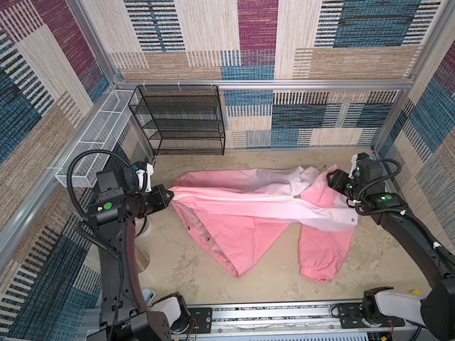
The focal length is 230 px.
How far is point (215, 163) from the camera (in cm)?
117.2
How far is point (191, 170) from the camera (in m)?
1.167
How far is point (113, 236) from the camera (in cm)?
44.3
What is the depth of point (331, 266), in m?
0.819
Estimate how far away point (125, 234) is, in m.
0.453
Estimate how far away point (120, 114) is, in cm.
82.4
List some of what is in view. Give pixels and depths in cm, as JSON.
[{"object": "black wire shelf rack", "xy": [176, 120], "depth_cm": 111.9}]
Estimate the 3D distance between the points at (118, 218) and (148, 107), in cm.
69.2
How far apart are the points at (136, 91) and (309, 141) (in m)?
0.831
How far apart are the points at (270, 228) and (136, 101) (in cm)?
74.3
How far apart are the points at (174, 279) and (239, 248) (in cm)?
25.1
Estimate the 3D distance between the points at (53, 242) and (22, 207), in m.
0.153
